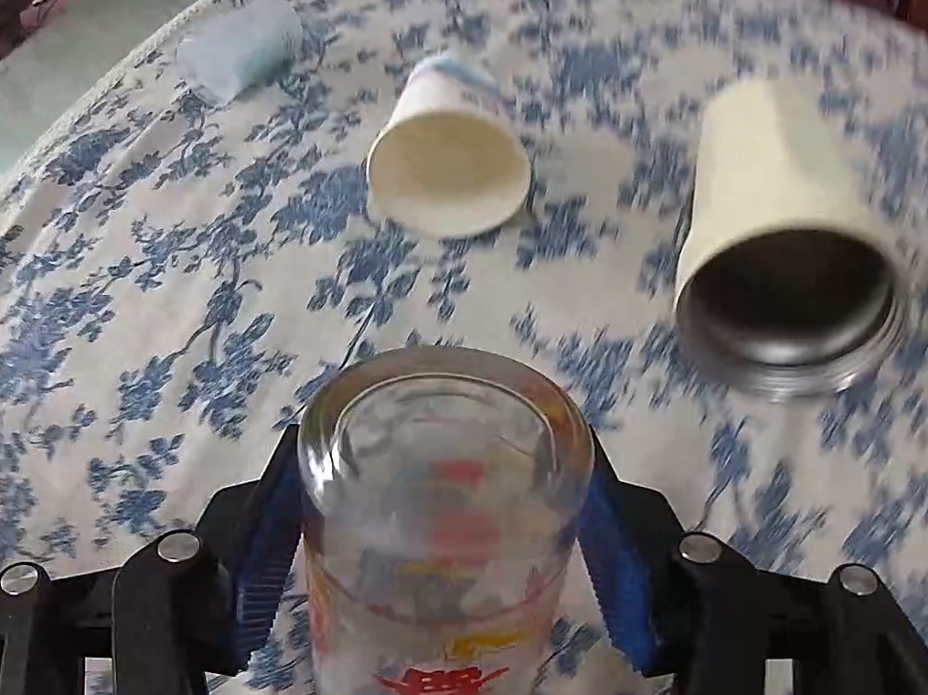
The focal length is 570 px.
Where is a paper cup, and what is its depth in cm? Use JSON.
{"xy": [449, 171], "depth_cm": 24.9}
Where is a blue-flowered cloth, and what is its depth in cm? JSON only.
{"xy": [149, 299], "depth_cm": 26.8}
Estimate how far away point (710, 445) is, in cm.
19.5
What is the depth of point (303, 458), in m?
0.101
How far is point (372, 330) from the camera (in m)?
0.243
